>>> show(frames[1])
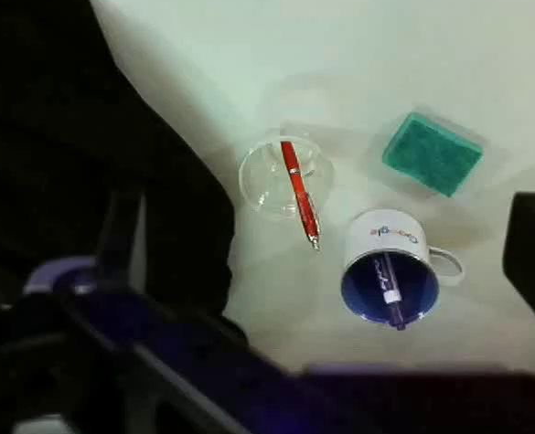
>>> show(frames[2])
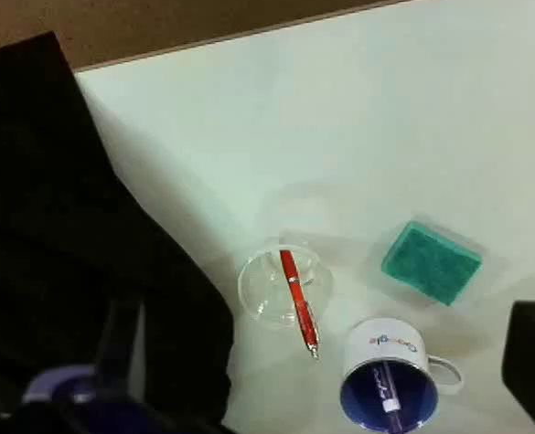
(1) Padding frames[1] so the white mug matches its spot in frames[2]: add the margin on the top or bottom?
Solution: top
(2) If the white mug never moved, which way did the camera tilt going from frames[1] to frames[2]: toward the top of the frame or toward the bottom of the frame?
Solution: toward the top of the frame
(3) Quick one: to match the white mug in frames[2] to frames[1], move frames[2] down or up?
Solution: up
